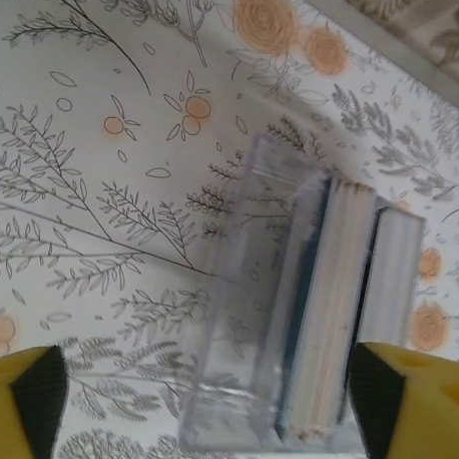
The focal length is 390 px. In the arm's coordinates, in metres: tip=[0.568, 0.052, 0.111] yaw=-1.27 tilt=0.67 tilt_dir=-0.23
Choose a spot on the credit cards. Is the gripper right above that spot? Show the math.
Credit cards: pixel (332, 310)
Going straight down, the gripper lands at: (133, 317)
Gap right in the image ≈ 0.052 m
Gap up in the image ≈ 0.007 m
Image right, in the arm's axes = (cos(yaw), sin(yaw)) = (cos(-1.27), sin(-1.27)) = (0.296, -0.955)
Image up, in the arm's axes = (-sin(yaw), cos(yaw)) = (0.955, 0.296)
Move = gap right * image right + gap up * image up = 0.052 * (0.296, -0.955) + 0.007 * (0.955, 0.296) = (0.022, -0.048) m
Goal = tip + move = (0.568, 0.052) + (0.022, -0.048) = (0.590, 0.004) m
Length of the move = sqrt(0.022^2 + (-0.048)^2) = 0.053 m
Lined up (within 0.02 m)? 0.053 >= 0.02, so no
